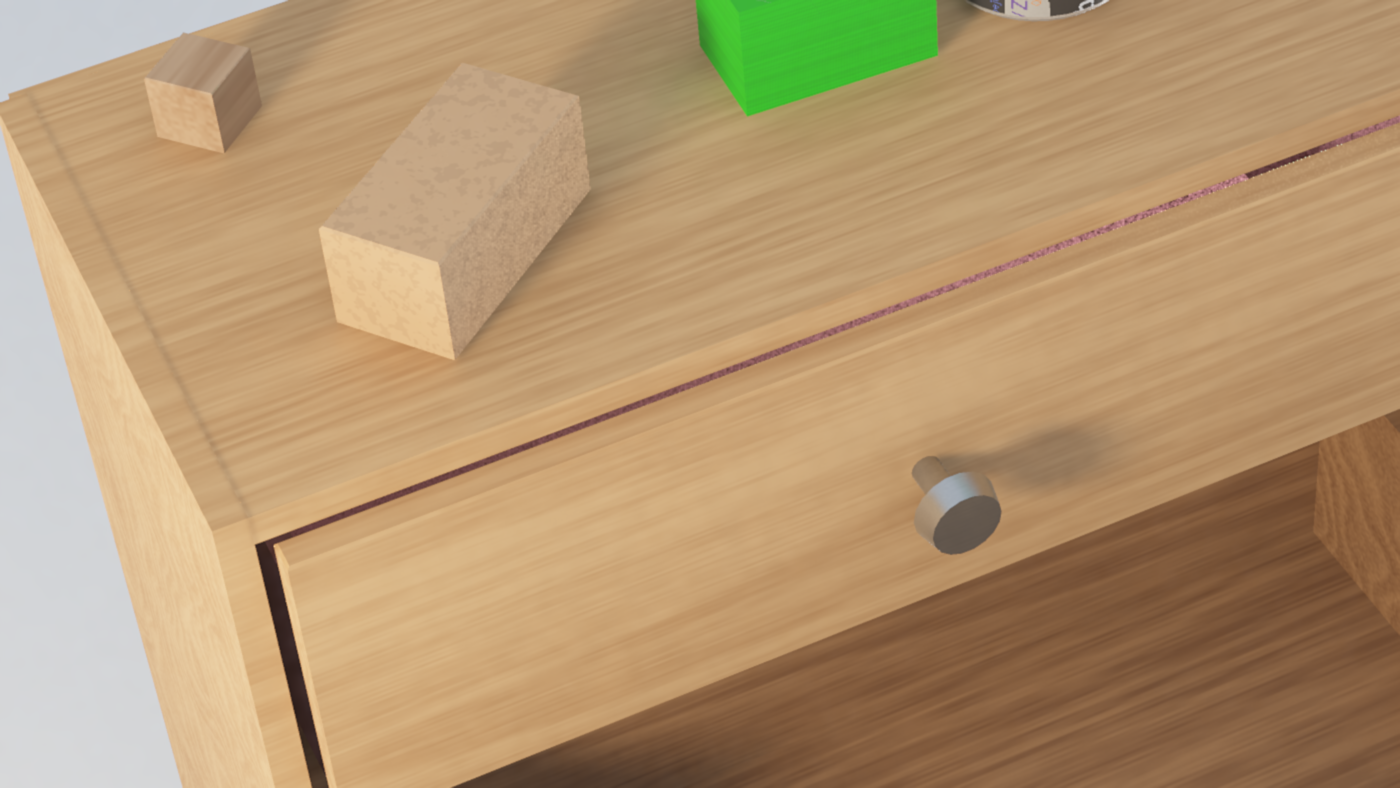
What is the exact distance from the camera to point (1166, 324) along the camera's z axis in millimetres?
1121

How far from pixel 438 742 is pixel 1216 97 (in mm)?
317

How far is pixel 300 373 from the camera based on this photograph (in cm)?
106.0

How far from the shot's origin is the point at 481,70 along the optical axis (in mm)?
1093

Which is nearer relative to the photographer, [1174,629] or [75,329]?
[75,329]

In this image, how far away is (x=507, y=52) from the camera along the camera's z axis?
3.811 ft

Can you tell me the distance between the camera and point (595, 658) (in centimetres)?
110.4

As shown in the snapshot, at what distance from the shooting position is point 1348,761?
1265 millimetres

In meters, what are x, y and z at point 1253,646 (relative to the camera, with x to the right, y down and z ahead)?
(0.203, 0.093, 1.306)

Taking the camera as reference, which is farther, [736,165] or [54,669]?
[54,669]

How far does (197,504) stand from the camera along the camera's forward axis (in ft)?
3.362

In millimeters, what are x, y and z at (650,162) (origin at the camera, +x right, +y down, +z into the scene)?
(-16, -73, 1117)

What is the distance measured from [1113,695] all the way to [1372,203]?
0.247 metres

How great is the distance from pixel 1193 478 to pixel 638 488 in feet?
0.703

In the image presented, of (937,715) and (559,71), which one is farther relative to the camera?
(937,715)

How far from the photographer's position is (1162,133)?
1109 mm

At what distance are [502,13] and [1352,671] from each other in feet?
1.301

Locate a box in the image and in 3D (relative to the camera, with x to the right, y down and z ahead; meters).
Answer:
[456, 210], at (-0.072, -0.054, 1.048)
